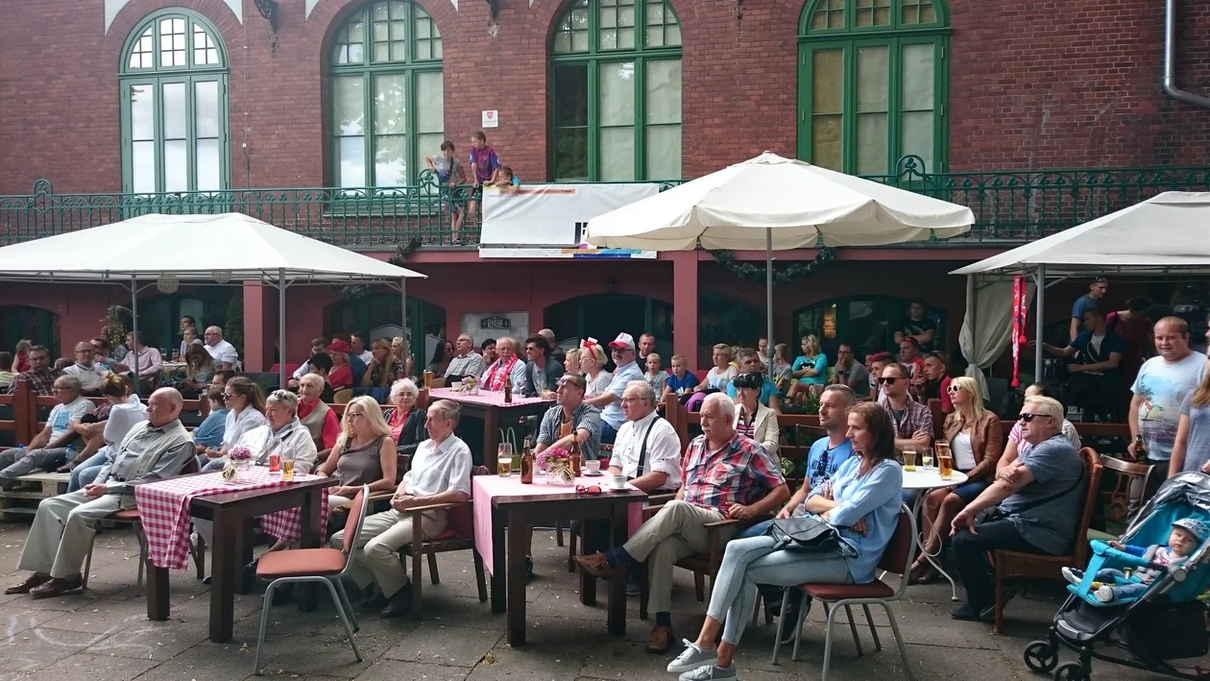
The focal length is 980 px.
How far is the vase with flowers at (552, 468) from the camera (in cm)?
600.0
